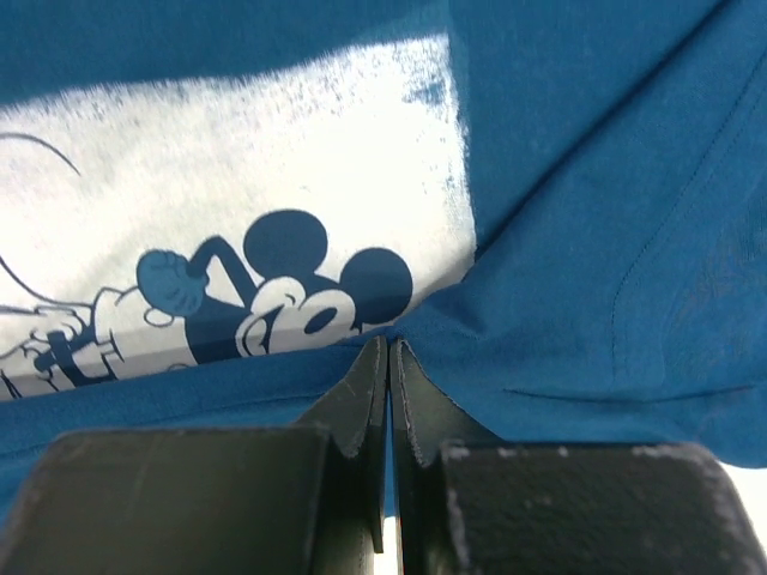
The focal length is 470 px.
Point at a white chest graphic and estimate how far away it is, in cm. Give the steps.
Location: (239, 168)
Opposite edges: (202, 79), (246, 355)
Size in the image = sqrt((246 - 202)^2 + (355 - 79)^2) = 279 px
Actual size ≈ 9.0 cm
Distance from the camera = focal length * actual size / size in the image = 470 * 9.0 / 279 = 15.2 cm
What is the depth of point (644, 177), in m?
0.17
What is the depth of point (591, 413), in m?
0.21
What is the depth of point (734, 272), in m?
0.20
